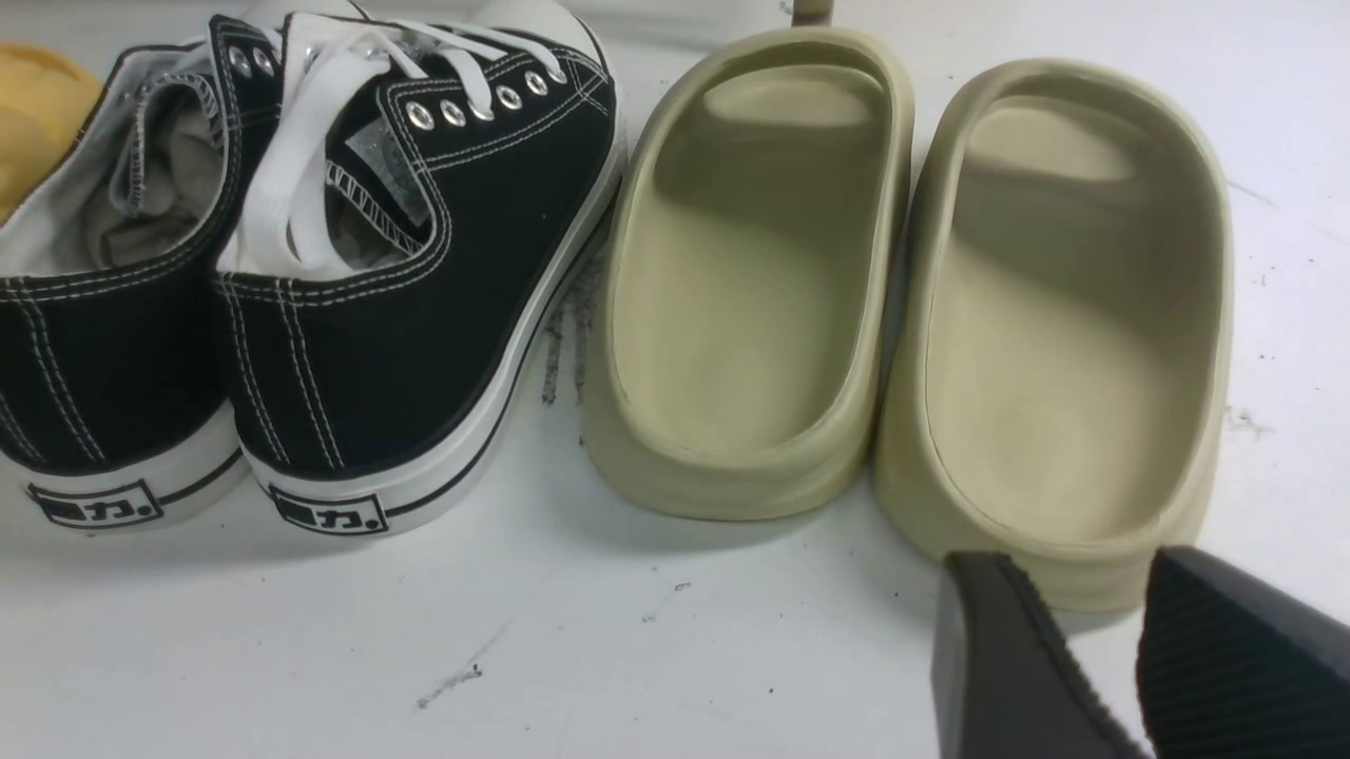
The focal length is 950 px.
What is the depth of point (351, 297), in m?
0.275
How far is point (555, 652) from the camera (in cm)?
30.9
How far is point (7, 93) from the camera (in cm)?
39.4
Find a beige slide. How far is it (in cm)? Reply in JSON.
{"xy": [1066, 315], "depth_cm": 35.5}
